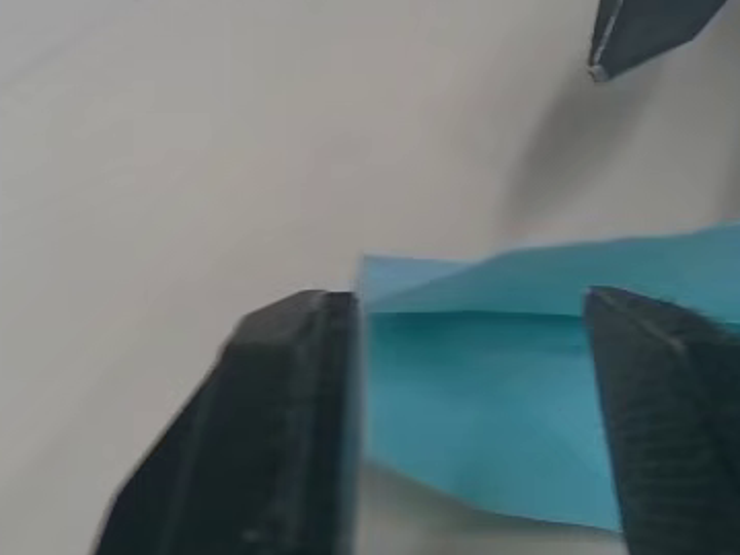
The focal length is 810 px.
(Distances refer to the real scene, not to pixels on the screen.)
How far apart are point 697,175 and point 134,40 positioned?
174mm

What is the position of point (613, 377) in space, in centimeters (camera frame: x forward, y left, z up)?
(8.7, -2.6, -1.1)

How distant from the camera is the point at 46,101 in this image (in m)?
0.235

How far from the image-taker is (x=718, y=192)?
19.8 centimetres

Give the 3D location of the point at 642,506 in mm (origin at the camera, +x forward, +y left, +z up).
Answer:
(76, -26, -22)

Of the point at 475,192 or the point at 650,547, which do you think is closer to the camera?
the point at 650,547

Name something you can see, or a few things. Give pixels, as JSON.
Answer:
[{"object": "paper", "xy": [490, 401]}]

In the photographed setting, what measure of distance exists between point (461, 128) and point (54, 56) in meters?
0.130

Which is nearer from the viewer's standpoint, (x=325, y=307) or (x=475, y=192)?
(x=325, y=307)

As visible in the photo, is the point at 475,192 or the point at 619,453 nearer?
the point at 619,453

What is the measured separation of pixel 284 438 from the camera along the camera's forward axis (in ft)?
0.210

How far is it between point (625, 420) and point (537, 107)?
0.496 feet

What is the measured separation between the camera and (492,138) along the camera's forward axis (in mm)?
212

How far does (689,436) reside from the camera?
0.068 meters

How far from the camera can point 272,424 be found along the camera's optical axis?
0.065 m

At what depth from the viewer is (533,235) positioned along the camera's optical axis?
18.7 cm

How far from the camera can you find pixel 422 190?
199 mm

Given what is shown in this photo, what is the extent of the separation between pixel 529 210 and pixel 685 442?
5.09 inches
